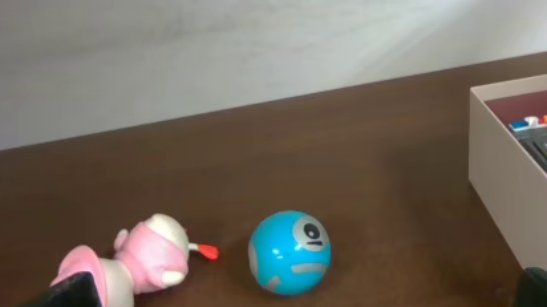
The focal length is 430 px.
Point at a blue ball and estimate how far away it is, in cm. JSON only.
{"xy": [288, 243], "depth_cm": 28.8}
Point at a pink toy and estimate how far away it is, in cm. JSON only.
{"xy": [146, 270], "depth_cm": 32.0}
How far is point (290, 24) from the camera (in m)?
0.584
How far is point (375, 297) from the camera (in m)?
0.304
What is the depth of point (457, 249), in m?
0.328
